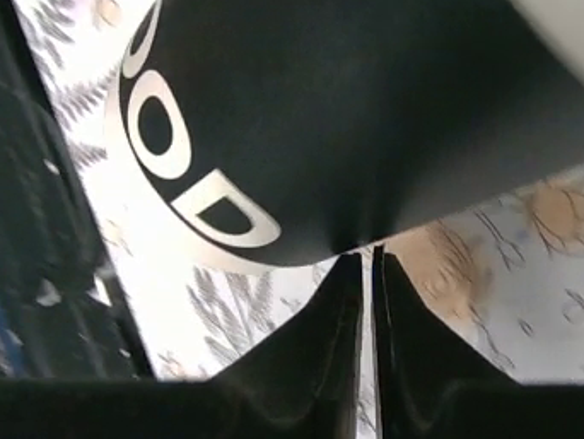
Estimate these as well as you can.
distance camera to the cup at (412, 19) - 76 millimeters
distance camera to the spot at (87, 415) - 36 millimeters
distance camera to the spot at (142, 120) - 124 millimeters
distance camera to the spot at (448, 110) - 83 millimeters
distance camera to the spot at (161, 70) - 117 millimeters
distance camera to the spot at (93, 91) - 222 millimeters
